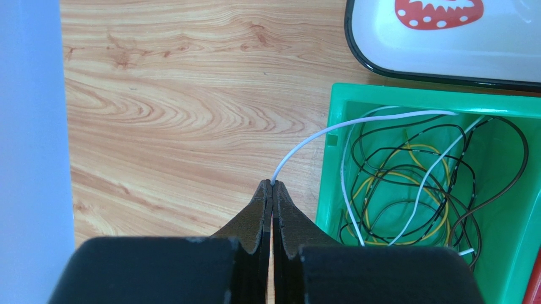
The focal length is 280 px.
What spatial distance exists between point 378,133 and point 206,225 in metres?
0.218

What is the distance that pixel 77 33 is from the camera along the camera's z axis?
348mm

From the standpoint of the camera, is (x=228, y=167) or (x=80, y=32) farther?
(x=80, y=32)

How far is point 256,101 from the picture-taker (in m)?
0.273

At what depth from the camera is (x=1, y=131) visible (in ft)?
1.195

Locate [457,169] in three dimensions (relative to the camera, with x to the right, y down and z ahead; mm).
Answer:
(144, 11, 213)

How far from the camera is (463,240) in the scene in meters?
0.218

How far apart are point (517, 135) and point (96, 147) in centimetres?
44.4

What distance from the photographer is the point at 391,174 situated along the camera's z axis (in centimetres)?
23.5

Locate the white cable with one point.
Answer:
(330, 129)

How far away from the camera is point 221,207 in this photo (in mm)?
313

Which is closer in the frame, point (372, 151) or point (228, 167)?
point (372, 151)

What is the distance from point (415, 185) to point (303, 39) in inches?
6.23

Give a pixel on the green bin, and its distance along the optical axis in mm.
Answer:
(419, 95), 151 mm

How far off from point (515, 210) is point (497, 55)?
0.366ft

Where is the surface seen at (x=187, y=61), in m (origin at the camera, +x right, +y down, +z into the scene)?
(-0.094, -0.101, 0.294)

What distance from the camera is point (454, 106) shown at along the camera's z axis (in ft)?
0.475

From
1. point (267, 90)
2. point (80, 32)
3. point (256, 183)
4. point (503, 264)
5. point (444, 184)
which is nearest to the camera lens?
point (503, 264)

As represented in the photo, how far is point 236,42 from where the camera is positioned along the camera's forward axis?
26.9cm
